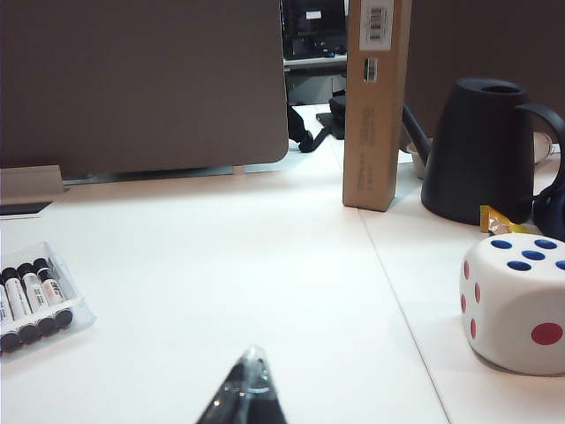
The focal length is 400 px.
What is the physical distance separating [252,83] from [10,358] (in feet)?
1.738

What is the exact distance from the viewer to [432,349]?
334 mm

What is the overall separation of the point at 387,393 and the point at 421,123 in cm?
54.9

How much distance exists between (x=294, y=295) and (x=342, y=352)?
0.093 m

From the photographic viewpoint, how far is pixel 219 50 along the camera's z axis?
68.0 centimetres

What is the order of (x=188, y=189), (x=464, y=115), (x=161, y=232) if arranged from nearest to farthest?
(x=464, y=115) < (x=161, y=232) < (x=188, y=189)

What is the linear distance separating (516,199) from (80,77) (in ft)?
2.299

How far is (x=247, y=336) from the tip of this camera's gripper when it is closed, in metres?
0.277

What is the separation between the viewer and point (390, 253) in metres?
0.480

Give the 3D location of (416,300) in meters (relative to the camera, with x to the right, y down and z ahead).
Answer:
(0.126, 0.088, 0.394)

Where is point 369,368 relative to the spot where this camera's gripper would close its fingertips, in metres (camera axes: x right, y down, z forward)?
(0.074, 0.088, 0.224)

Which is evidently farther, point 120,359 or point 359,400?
point 120,359

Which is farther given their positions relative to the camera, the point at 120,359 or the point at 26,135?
the point at 26,135

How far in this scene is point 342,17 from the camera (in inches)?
151.09

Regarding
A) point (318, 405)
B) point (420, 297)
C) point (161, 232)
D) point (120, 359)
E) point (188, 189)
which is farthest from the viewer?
point (188, 189)

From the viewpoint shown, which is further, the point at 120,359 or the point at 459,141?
the point at 459,141

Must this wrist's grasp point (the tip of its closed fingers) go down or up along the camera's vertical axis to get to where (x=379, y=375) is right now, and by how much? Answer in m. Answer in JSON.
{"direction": "down", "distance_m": 0.091}

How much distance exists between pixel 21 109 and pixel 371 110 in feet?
1.993

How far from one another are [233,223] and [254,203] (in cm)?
7.3

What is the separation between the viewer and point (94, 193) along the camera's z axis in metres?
0.740

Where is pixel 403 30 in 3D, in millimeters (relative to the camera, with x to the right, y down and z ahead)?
(143, -224, 501)

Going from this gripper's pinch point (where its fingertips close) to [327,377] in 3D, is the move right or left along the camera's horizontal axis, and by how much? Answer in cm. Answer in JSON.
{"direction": "right", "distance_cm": 4.0}

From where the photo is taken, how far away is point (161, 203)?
26.36 inches

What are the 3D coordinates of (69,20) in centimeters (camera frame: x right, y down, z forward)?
(-35.3, -30.7, 65.1)

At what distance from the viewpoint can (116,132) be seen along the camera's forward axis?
73.5 cm

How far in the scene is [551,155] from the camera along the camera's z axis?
2.522 feet

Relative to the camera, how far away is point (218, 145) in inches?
29.60
